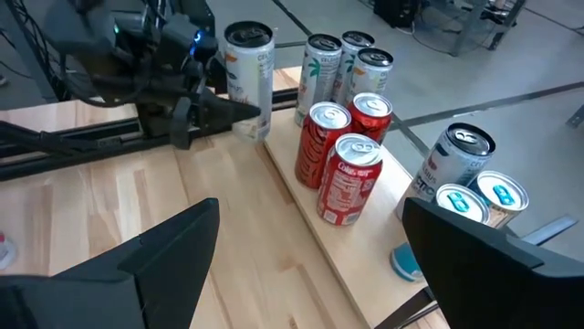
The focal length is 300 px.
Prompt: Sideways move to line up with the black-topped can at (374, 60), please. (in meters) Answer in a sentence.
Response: To line the gripper up with the black-topped can at (374, 60), it needs to move 0.114 meters right.

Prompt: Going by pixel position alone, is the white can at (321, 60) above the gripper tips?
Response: Yes.

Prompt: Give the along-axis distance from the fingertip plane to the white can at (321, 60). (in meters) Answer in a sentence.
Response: Looking down the gripper's axis, the fingertips are behind the white can at (321, 60) by 0.378 meters.

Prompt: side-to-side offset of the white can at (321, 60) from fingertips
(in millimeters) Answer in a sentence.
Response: For the fingers to line up with the white can at (321, 60), the hand should shift 37 millimeters right.

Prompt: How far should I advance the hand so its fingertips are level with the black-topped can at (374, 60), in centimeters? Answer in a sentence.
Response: Projected onto the approach axis, the distance from the fingertips to the black-topped can at (374, 60) comes to 36.5 centimeters.

